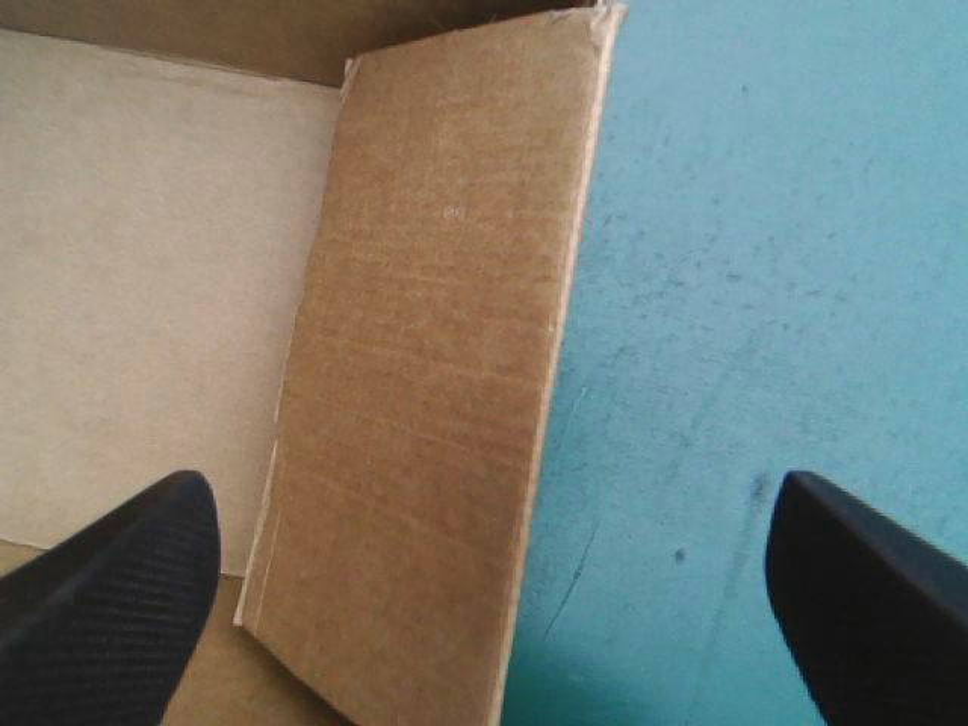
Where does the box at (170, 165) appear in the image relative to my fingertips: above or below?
The box at (170, 165) appears above the fingertips in the image.
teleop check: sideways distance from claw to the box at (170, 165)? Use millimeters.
Should be 113 mm to the left.
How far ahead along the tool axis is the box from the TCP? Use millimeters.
168 mm more.
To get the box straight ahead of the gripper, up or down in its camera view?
Up from the camera's view.
